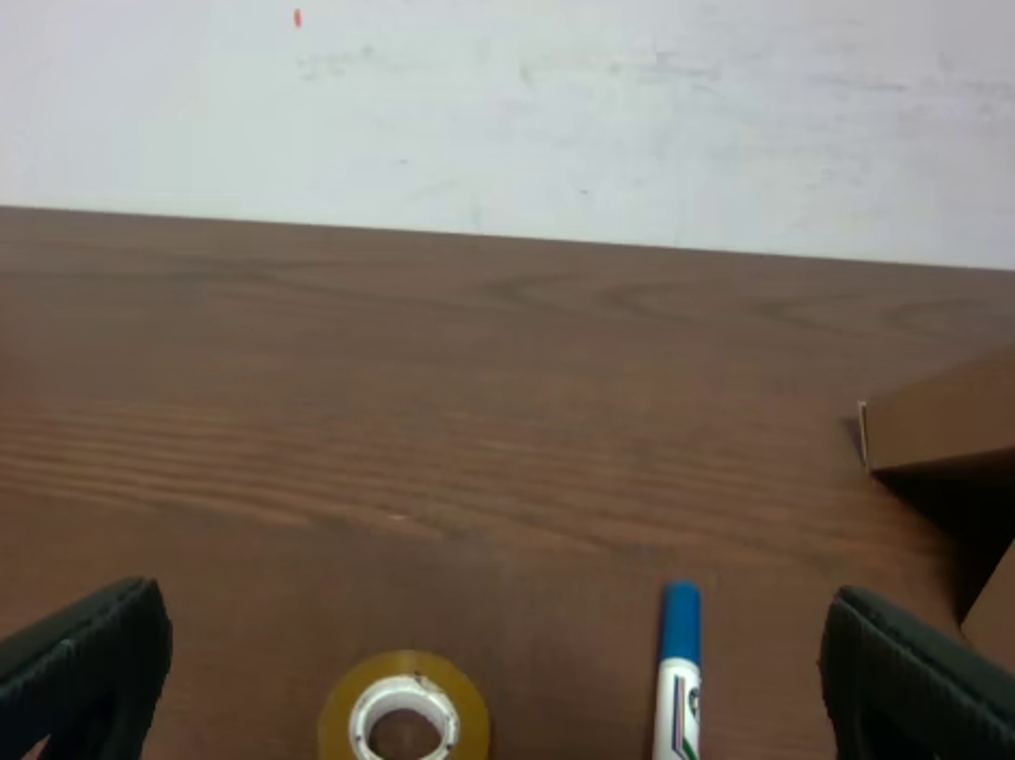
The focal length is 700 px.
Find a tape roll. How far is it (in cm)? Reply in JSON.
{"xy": [409, 681], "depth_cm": 23.9}
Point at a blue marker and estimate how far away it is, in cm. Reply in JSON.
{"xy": [679, 672], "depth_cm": 24.8}
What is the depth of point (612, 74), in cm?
51.9
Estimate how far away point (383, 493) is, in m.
0.342
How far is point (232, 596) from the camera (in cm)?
28.8
